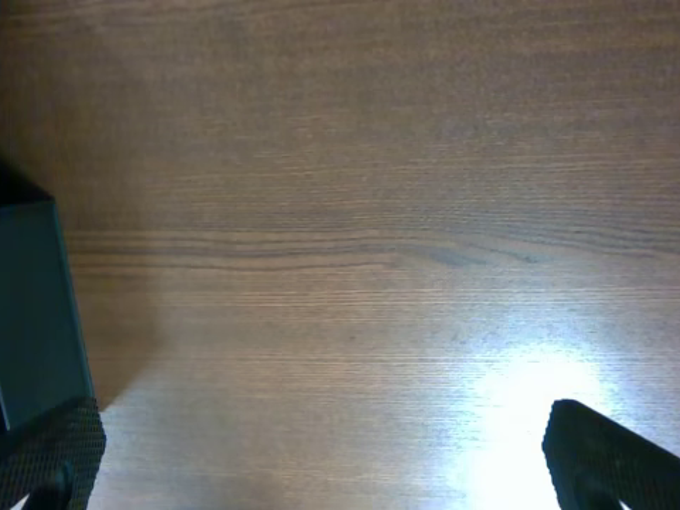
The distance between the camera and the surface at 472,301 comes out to 33.2 cm.
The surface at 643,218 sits 31.2 cm from the camera.
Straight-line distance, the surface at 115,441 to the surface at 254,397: 13.0 cm.
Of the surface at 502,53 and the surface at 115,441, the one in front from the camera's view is the surface at 502,53.
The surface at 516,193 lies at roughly 31.2 cm from the camera.
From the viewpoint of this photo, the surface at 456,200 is 31.5 cm away.
